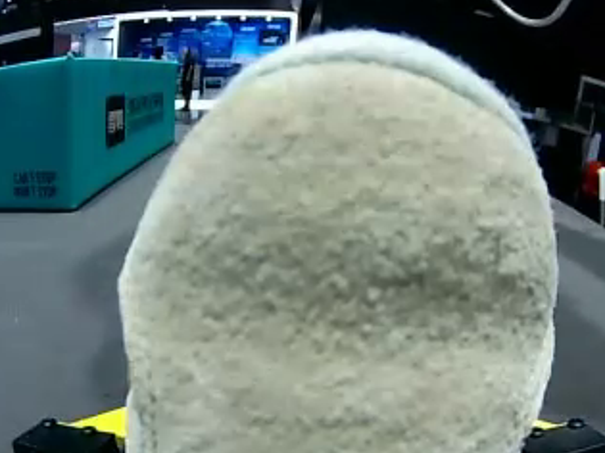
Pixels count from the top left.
Find the distance between point (250, 43) and the camera. approximately 521 centimeters
Seen from the camera, which is farther off, point (39, 281) or point (106, 438)? point (39, 281)
Need depth of point (329, 0) from the camera. approximately 223 centimeters
I'd like the distance from the camera to point (162, 12). approximately 467 centimeters
how far is point (39, 281) from point (579, 373) in real life approximately 32 centimeters
For the log: distance between point (162, 12) and point (250, 43)? approximately 132 centimeters
How do point (579, 373) and point (196, 23) compare, which is closer to the camera? point (579, 373)
How far from point (329, 0) is point (106, 438)? approximately 260 centimeters
